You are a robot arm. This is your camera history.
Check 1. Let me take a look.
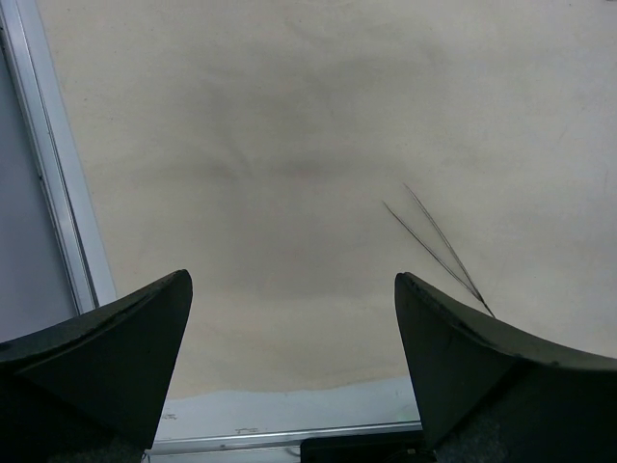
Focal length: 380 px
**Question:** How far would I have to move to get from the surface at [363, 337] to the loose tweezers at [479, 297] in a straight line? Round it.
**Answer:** ~9 centimeters.

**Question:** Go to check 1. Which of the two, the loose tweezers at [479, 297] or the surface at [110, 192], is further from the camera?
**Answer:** The loose tweezers at [479, 297].

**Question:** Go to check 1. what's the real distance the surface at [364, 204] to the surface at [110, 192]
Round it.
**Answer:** ~16 centimeters.

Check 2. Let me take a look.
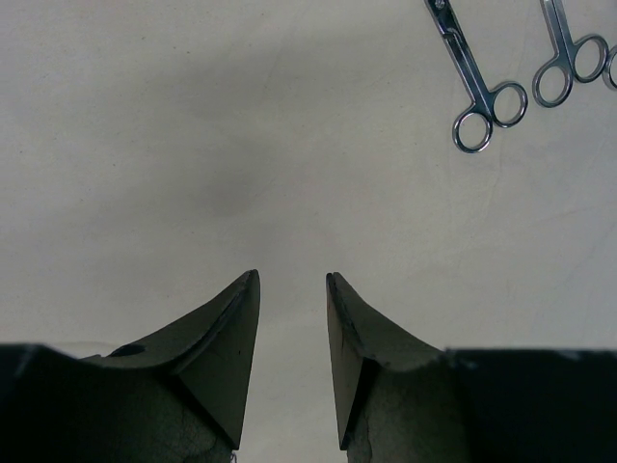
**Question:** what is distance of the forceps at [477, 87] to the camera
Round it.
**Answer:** ~23 centimeters.

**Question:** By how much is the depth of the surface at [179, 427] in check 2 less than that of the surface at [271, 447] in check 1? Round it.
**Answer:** 28 centimeters.

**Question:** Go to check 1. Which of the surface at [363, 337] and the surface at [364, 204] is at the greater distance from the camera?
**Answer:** The surface at [363, 337].

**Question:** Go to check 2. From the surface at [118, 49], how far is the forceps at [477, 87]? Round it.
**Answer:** ~20 centimeters.

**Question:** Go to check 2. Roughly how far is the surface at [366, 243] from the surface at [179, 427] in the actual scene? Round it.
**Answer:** ~20 centimeters.

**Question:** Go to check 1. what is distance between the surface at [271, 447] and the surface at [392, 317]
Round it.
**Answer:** ~17 centimeters.

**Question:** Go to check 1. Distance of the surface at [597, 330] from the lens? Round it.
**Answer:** ~31 centimeters.

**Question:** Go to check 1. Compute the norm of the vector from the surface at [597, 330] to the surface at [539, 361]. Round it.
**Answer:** ~32 centimeters.

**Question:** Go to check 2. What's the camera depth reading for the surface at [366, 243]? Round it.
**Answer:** ~25 centimeters.

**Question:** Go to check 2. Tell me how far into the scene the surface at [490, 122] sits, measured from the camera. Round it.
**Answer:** ~23 centimeters.

